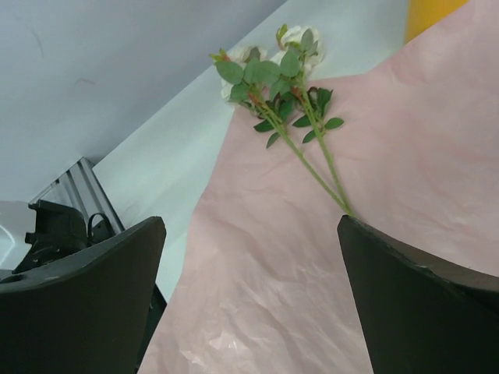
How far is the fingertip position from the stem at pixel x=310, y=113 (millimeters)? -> The gap is 358 mm.
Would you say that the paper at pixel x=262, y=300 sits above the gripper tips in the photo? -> No.
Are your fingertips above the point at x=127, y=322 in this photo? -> Yes.
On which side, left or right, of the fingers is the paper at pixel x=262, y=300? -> Confirmed: right.
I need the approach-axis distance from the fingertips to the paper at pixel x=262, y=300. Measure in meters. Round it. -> 0.04 m.
